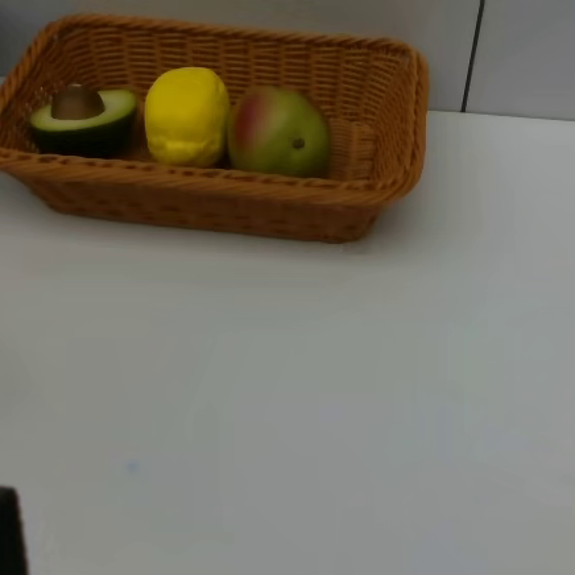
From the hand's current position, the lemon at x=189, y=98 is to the left.
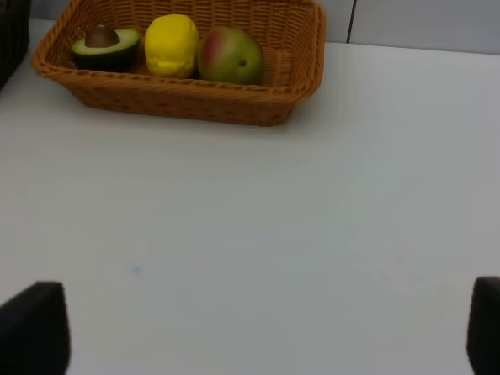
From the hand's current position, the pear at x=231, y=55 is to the left.
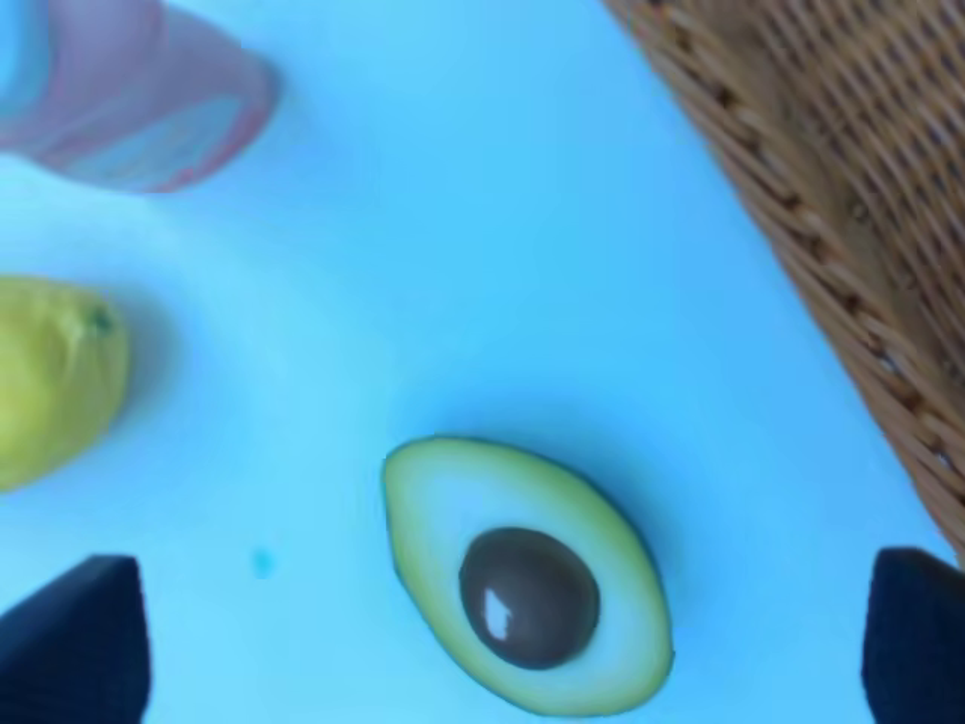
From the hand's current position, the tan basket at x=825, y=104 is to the right.
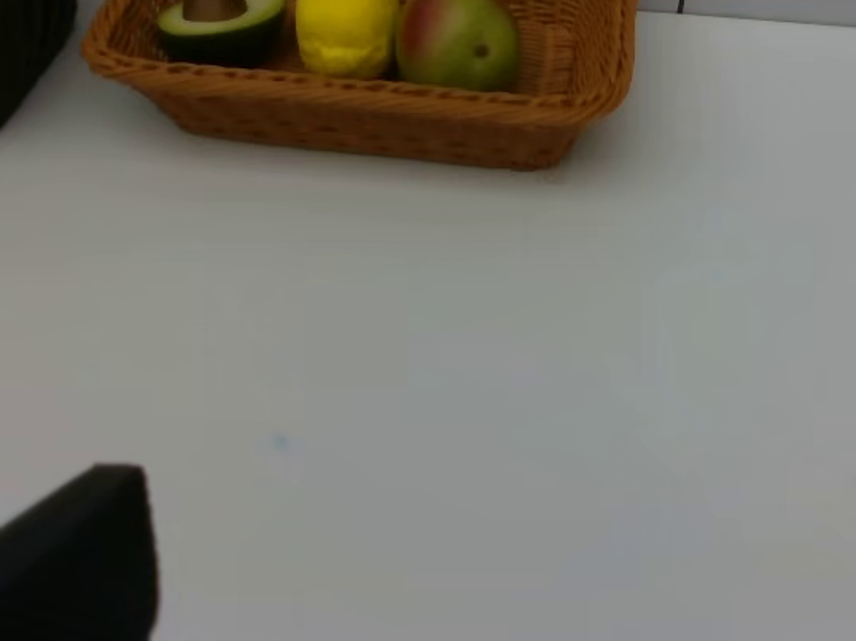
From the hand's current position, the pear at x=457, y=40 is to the left.
